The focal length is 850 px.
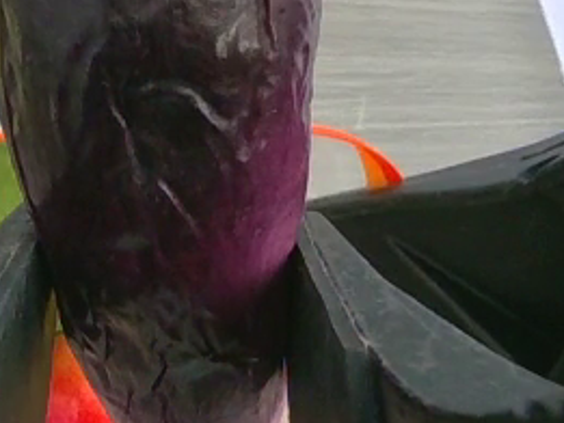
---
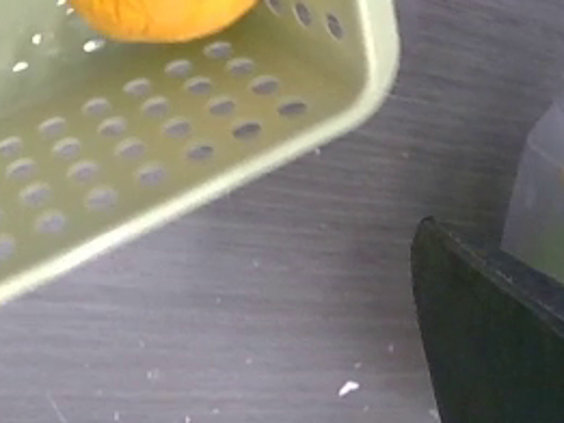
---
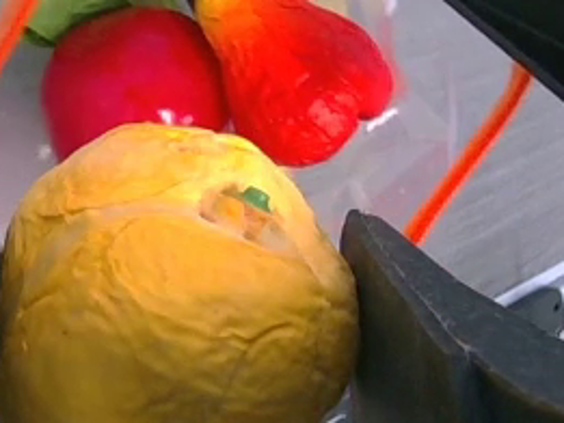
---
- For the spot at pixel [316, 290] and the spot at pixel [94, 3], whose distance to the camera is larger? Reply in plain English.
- Of the two, the spot at pixel [316, 290] and the spot at pixel [94, 3], the farther is the spot at pixel [94, 3].
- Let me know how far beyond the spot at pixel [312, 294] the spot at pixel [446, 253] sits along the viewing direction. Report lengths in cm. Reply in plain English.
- The range offset of the spot at pixel [446, 253] beyond the spot at pixel [312, 294] is 49.1 cm.
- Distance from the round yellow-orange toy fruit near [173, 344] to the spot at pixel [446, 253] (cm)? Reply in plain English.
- Between the spot at pixel [446, 253] and the round yellow-orange toy fruit near [173, 344], the distance is 51.6 cm.
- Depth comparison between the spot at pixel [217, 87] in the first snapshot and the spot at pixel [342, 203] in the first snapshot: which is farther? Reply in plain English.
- Of the spot at pixel [217, 87] in the first snapshot and the spot at pixel [342, 203] in the first snapshot, the more distant from the viewpoint is the spot at pixel [342, 203] in the first snapshot.
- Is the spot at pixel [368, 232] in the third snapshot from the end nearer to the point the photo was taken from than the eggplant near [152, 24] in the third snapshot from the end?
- no
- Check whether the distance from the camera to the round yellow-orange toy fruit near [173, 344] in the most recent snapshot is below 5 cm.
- no
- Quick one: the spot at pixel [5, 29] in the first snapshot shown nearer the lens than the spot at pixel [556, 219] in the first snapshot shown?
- yes
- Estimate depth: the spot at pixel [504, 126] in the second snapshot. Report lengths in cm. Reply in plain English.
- Measured from the camera, the spot at pixel [504, 126] in the second snapshot is 38.7 cm away.
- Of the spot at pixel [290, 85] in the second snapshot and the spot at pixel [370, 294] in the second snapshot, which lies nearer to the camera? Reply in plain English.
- Between the spot at pixel [290, 85] in the second snapshot and the spot at pixel [370, 294] in the second snapshot, the lens is nearest to the spot at pixel [290, 85] in the second snapshot.
